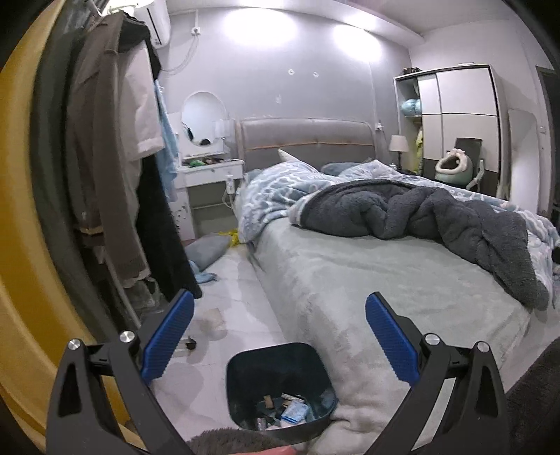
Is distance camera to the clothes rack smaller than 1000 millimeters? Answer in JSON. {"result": true}
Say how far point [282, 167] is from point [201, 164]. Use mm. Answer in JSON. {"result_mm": 758}
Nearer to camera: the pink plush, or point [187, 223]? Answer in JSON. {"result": null}
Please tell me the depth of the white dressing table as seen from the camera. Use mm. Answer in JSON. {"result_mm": 1622}
